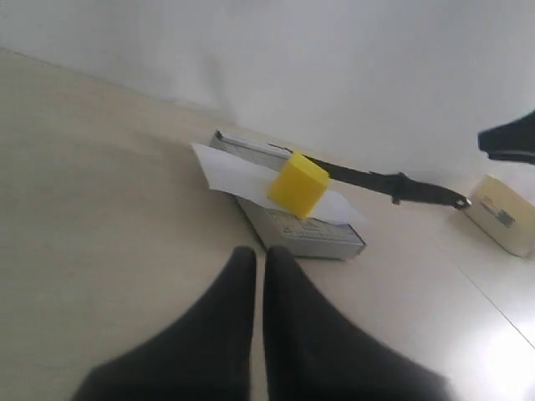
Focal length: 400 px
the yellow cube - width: 65 mm
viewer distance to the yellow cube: 543 mm
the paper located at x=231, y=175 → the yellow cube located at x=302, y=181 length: 98 mm
